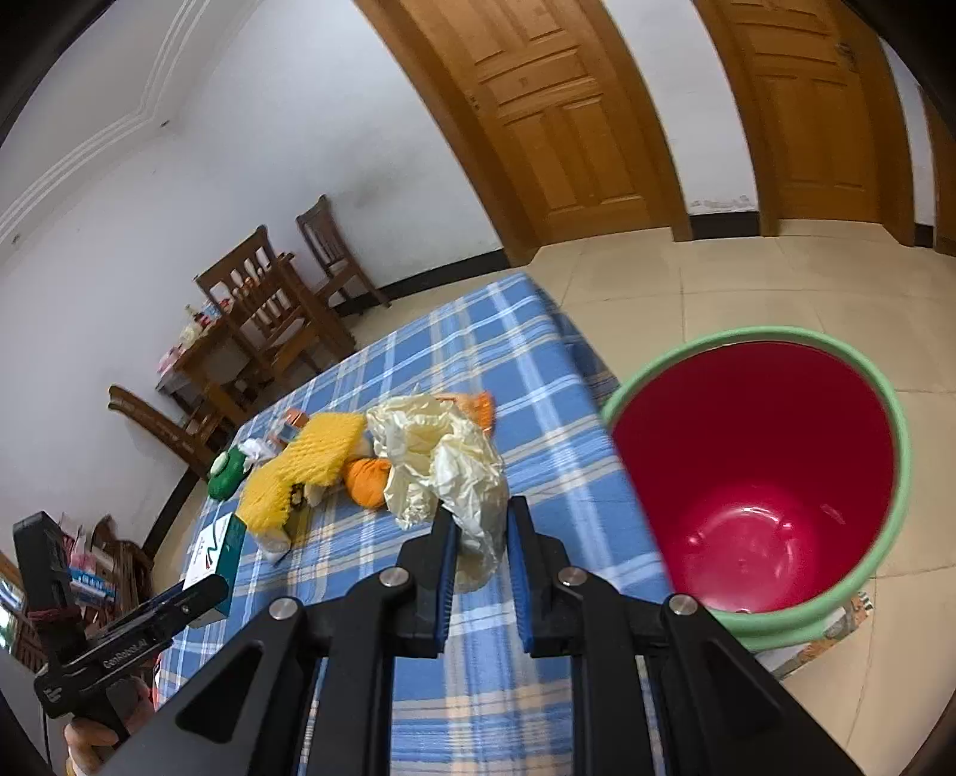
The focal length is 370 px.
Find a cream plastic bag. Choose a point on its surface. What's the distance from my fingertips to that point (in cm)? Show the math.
Where the fingertips would meet: at (482, 516), depth ≈ 12.9 cm
Cream plastic bag: at (443, 459), depth ≈ 11.4 cm
Forward = object depth − fingertip depth = 11.4 − 12.9 = -1.5 cm
Right of the fingertips ≈ -1.2 cm
Down from the fingertips ≈ -2.3 cm
Distance = √(forward² + right² + down²) = √((-1.5)² + (-1.2)² + (-2.3)²) = 3.0 cm
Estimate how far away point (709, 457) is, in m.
0.344
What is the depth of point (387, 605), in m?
0.070
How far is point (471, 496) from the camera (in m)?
0.110
